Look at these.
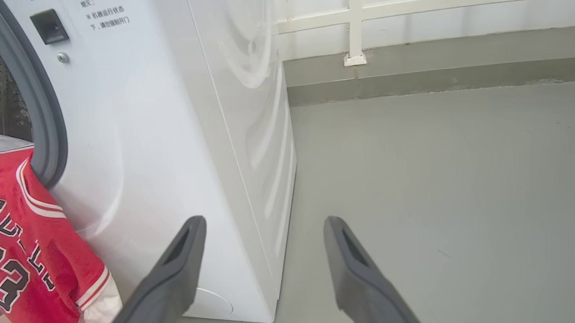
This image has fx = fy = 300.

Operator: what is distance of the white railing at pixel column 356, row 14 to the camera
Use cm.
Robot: Around 84.1 cm.
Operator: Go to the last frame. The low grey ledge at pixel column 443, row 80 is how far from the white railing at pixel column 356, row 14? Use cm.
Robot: My estimate is 29.5 cm.
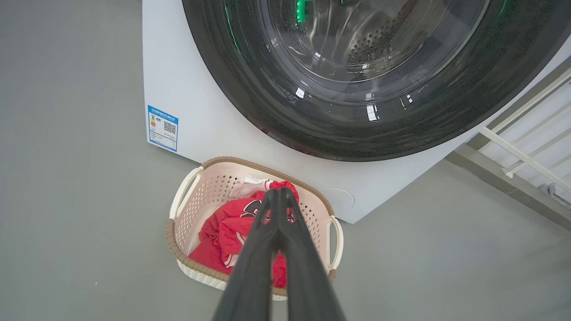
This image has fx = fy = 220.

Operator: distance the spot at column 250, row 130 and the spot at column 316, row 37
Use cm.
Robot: Around 20.1 cm.
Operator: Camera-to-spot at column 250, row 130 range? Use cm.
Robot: About 42.6 cm from the camera.
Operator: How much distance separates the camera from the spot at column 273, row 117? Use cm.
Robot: I'd say 36.2 cm.
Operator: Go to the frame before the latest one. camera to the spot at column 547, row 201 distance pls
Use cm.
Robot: About 55.0 cm.
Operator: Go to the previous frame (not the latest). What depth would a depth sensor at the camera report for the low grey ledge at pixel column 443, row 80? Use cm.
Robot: Estimated at 84.6 cm.
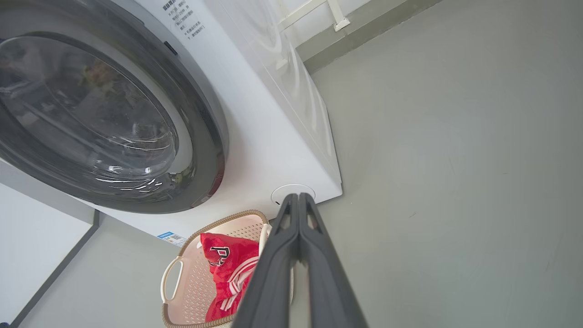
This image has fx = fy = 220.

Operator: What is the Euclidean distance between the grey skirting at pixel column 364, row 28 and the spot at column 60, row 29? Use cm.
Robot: Around 89.0 cm, point to point.
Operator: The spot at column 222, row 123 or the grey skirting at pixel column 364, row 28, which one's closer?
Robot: The spot at column 222, row 123, by the look of it.
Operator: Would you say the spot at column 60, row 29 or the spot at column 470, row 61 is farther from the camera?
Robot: It's the spot at column 470, row 61.
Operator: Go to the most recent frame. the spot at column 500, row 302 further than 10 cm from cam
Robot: yep
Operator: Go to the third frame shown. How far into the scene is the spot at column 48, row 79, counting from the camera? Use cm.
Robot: The depth is 31.3 cm.
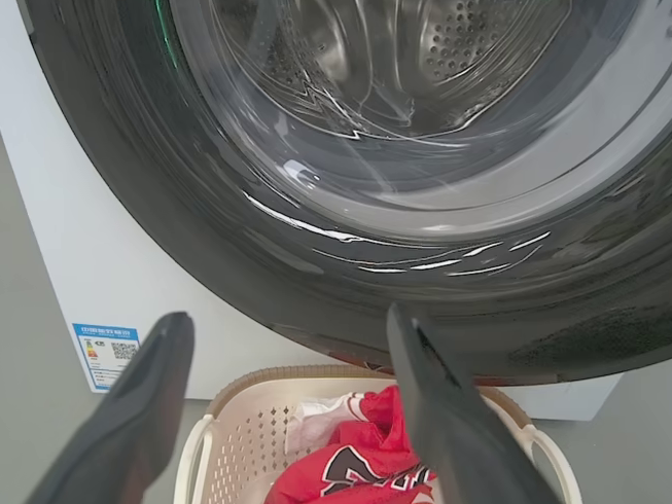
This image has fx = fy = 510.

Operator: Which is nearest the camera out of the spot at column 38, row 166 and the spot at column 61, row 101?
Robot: The spot at column 61, row 101 is nearer.
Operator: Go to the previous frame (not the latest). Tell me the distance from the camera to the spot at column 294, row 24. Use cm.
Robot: Its depth is about 93.1 cm.
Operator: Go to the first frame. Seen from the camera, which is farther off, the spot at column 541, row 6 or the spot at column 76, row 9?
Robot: The spot at column 541, row 6 is the more distant one.
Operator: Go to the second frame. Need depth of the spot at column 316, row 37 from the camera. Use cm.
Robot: Estimated at 31.7 cm.
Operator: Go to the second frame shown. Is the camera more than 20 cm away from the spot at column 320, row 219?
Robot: yep
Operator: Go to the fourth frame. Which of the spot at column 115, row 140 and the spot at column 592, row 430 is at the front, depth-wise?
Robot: The spot at column 115, row 140 is nearer.
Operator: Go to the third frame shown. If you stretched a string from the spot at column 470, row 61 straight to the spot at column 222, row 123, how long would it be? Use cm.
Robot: I'd say 65.1 cm.
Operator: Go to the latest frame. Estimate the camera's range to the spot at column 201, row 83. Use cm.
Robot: About 33.3 cm.
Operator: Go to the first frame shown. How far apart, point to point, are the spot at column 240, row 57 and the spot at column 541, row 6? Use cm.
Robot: Around 103.2 cm.
